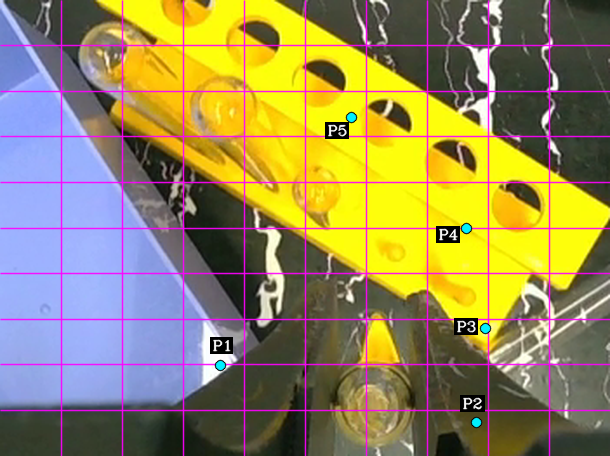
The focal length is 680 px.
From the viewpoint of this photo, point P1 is 0.358 meters away.
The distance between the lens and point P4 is 0.267 meters.
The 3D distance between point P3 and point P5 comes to 0.140 meters.
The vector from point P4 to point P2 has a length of 0.198 meters.
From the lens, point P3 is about 0.343 meters away.
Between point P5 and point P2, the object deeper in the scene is point P5.
